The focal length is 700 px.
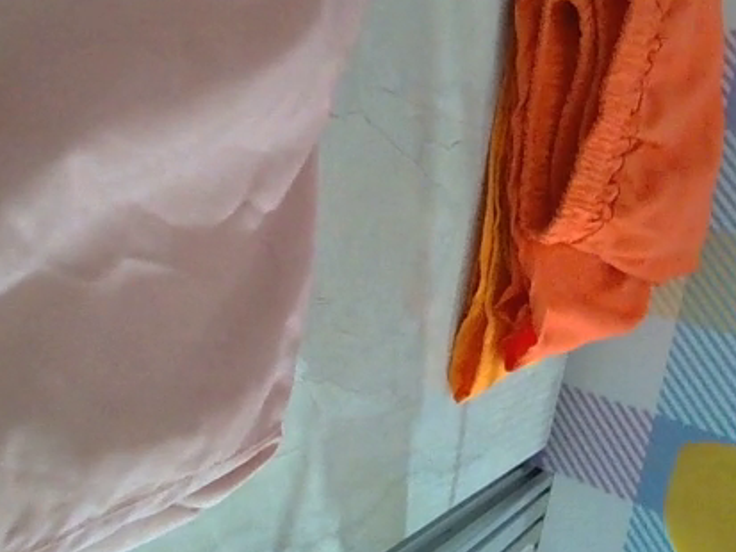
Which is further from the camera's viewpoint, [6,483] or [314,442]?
[314,442]

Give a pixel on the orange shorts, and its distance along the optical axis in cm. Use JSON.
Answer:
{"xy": [617, 89], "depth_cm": 38.7}

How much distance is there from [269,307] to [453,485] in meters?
0.320

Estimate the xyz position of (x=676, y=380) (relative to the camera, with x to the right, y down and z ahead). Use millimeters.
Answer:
(276, 92, 661)

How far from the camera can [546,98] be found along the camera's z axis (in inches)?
15.75

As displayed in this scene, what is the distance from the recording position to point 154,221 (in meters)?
0.177

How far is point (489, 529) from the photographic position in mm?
590

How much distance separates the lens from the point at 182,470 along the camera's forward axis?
7.50 inches

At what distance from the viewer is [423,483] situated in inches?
17.89

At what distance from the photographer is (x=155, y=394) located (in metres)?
0.183

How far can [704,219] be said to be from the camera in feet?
1.774

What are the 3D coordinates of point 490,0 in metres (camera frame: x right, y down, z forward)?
(0.067, -0.150, 0.375)

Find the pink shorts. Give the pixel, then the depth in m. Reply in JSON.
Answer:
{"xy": [18, 145], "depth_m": 0.137}

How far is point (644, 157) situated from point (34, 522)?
39.3 cm

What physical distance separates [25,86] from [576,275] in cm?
38.0

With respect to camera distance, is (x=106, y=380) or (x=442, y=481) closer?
(x=106, y=380)

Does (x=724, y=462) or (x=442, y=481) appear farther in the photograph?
(x=442, y=481)

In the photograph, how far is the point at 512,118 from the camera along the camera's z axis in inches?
15.99

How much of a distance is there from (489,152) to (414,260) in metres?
0.090
